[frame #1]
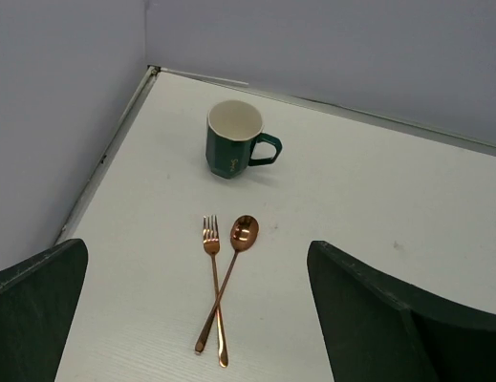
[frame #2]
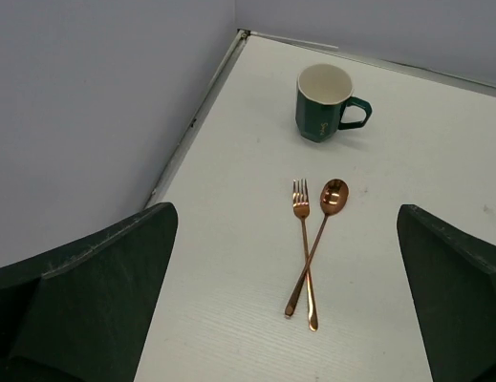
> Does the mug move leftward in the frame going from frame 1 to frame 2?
No.
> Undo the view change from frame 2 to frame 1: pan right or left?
Left.
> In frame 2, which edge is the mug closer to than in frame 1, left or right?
Right.
